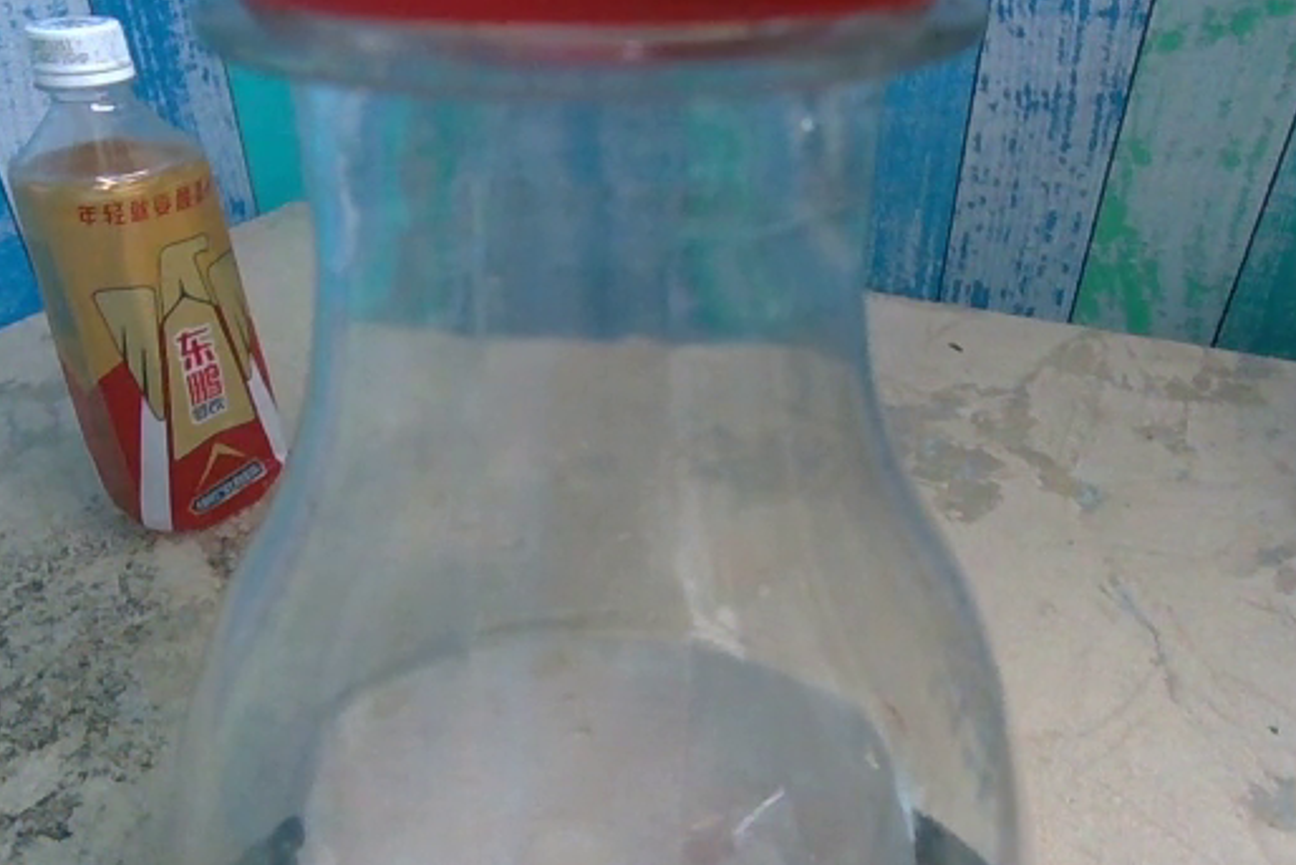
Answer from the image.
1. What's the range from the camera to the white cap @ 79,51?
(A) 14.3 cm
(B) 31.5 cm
B
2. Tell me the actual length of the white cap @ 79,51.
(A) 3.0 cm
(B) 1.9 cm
A
